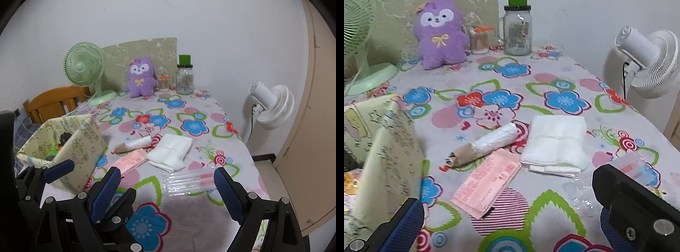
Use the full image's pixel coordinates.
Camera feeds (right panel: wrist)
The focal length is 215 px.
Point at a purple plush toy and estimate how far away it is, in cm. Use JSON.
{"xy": [439, 32], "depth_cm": 49.3}
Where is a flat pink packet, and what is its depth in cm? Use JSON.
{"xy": [488, 188], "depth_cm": 21.8}
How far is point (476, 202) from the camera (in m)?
0.209
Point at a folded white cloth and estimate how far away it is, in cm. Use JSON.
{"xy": [555, 145], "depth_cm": 24.5}
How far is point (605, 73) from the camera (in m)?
0.848
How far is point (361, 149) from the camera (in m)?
0.217
